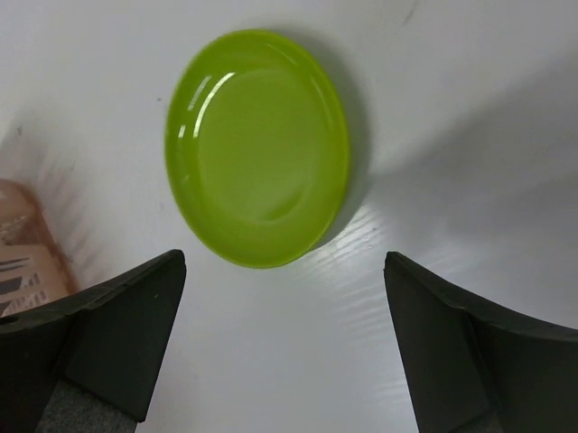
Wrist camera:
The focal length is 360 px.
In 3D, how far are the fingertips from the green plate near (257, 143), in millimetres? 110mm.
